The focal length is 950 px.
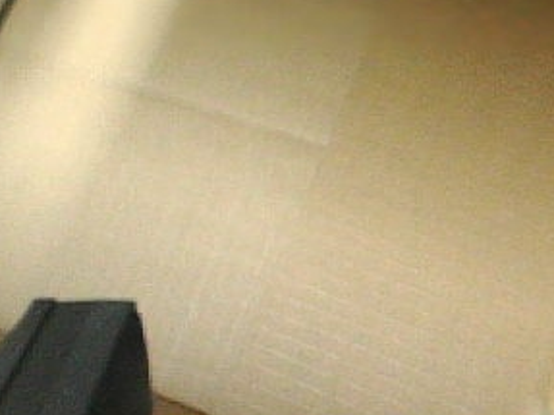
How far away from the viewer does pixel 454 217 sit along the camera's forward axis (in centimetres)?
36.7

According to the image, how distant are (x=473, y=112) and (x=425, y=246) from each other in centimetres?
5.7

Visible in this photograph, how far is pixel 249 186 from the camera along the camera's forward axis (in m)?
0.40

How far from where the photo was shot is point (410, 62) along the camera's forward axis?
0.39 metres

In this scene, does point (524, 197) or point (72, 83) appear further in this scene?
point (72, 83)

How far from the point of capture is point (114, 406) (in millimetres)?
106

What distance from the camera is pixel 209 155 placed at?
0.41 meters

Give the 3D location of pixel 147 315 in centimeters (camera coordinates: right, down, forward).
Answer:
(-5.2, 4.3, 40.1)

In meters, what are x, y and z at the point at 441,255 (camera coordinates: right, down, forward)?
(0.063, 0.019, 0.365)

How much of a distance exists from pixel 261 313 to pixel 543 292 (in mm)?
111

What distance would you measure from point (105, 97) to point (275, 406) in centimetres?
16.1

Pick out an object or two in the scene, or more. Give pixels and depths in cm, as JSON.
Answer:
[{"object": "open box", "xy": [346, 109], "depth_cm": 39.4}]

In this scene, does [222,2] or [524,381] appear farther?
[222,2]

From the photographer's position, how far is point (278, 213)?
15.46 inches

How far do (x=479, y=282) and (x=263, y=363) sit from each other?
0.09 metres

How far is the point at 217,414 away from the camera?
383mm

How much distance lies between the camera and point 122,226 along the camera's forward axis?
41.6 centimetres
